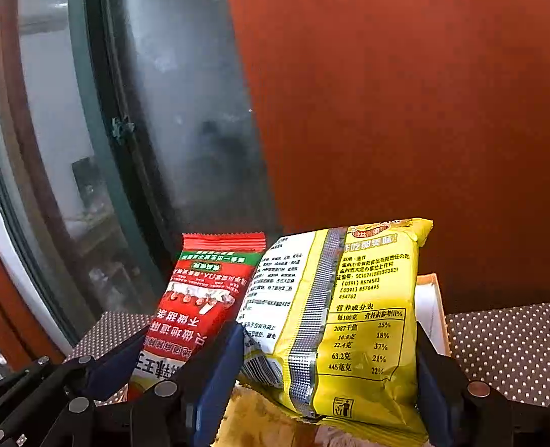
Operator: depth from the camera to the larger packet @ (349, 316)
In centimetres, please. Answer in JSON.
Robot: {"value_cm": 9.9}
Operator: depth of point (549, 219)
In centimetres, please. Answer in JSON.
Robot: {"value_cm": 27.9}
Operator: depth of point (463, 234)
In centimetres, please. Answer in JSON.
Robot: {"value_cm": 33.2}
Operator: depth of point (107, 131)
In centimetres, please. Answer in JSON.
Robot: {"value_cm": 57.5}
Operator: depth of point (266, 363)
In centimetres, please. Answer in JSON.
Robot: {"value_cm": 10.4}
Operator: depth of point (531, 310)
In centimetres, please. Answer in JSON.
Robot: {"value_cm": 31.2}
